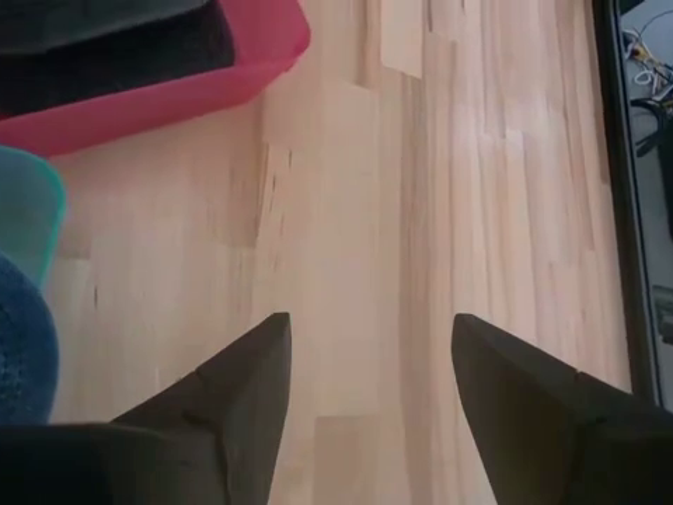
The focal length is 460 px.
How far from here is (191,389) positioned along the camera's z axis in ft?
0.217

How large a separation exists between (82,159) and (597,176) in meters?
0.477

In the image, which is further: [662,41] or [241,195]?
[662,41]

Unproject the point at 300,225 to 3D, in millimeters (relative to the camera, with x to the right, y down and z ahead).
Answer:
(-24, -18, 307)

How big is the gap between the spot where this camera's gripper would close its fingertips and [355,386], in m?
0.207

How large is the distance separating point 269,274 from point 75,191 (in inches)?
4.70

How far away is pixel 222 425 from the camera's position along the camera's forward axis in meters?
0.057

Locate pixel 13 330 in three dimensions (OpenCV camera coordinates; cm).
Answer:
(-11.6, 2.8, 16.1)

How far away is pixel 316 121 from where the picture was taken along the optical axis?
328mm

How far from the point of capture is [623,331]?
0.450m

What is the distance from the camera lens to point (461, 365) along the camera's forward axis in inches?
3.95

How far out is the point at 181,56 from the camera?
286 mm

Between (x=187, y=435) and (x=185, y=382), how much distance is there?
22 mm

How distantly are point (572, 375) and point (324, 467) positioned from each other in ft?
0.795

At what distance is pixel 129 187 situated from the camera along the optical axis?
0.261 metres

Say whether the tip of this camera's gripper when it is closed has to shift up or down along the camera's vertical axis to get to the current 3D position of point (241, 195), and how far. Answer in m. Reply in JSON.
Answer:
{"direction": "up", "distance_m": 0.056}

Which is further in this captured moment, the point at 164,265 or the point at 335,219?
the point at 335,219

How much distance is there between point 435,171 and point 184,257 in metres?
0.211

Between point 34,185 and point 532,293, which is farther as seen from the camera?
point 532,293

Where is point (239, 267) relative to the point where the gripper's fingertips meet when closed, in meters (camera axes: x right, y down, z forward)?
(-0.071, -0.010, 0.173)

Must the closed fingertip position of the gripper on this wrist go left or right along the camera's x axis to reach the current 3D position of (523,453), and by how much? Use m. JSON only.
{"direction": "right", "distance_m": 0.021}

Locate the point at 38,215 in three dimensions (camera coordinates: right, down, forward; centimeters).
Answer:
(-12.3, -1.5, 18.7)

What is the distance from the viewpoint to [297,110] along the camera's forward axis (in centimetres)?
32.3

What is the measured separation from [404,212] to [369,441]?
0.166 metres

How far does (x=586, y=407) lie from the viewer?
0.064 metres

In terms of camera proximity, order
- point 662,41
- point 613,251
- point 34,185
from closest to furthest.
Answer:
point 34,185, point 613,251, point 662,41

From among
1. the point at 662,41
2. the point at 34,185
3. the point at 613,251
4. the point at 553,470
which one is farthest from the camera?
the point at 662,41
